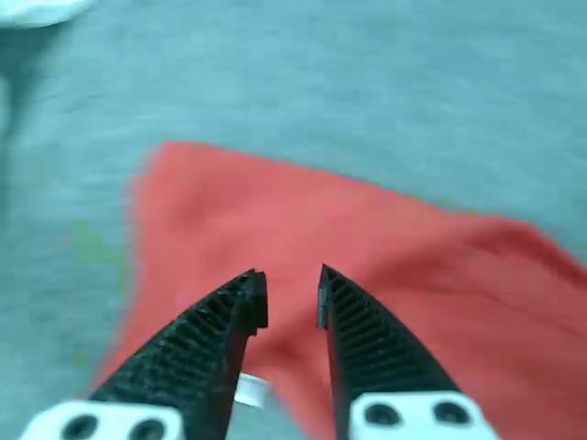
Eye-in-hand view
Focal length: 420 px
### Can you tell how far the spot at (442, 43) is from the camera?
24 cm.

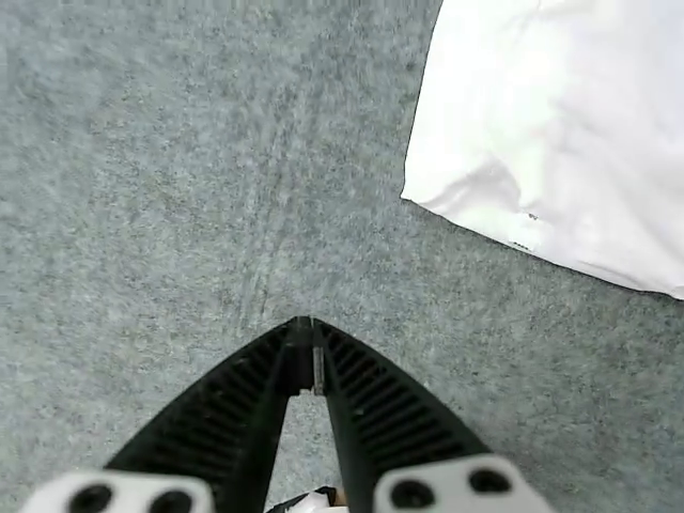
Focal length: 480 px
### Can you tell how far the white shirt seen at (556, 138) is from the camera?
23 cm.

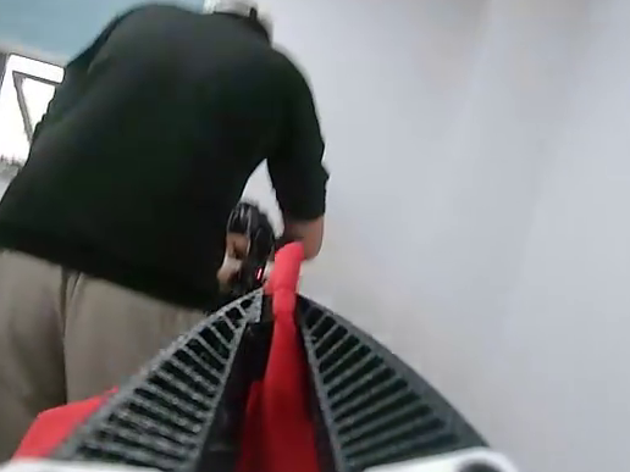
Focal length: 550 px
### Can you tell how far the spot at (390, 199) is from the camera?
148 cm.

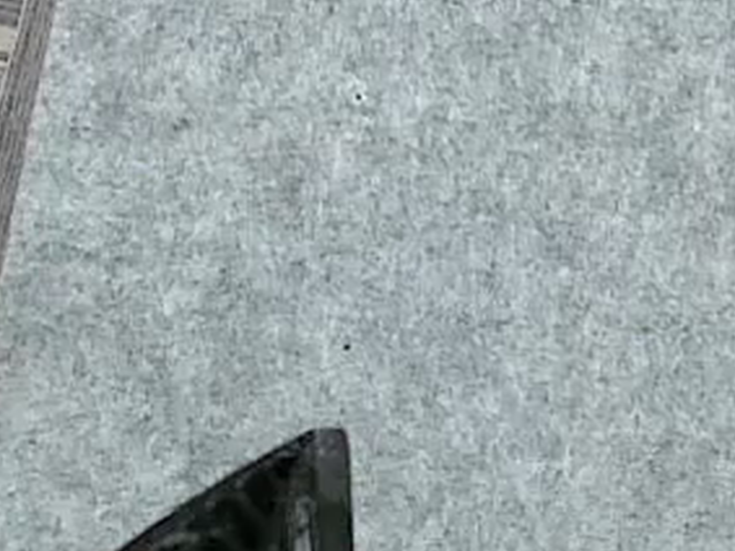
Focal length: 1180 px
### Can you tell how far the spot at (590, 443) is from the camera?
23 cm.

